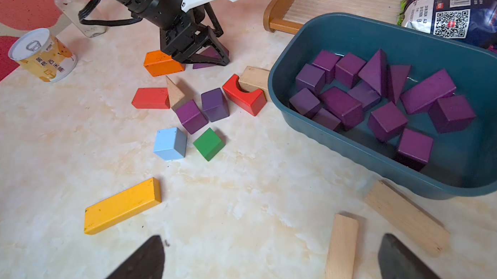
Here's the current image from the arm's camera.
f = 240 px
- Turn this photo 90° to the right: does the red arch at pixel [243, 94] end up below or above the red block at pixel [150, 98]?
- below
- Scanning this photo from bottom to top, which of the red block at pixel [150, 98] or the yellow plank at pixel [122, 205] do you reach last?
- the red block
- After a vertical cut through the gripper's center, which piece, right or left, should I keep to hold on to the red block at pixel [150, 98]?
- left
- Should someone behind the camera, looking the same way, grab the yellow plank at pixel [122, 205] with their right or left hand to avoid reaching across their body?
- left
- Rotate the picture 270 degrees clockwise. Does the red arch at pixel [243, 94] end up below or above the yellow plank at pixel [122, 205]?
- above
